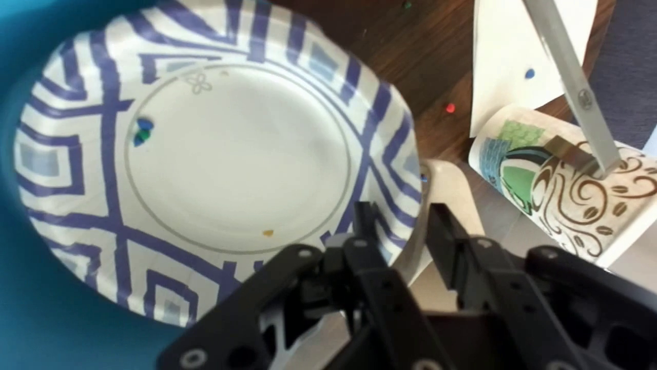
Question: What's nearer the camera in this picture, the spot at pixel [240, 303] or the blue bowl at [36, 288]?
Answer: The spot at pixel [240, 303]

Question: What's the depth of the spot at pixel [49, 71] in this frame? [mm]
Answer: Around 124 millimetres

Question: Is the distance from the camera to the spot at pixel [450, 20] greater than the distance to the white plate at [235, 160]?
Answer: Yes

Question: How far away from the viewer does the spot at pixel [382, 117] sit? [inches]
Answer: Around 5.6 inches

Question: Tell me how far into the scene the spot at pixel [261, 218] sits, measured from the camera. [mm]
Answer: Around 198 millimetres

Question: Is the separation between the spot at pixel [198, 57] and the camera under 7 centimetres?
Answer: No

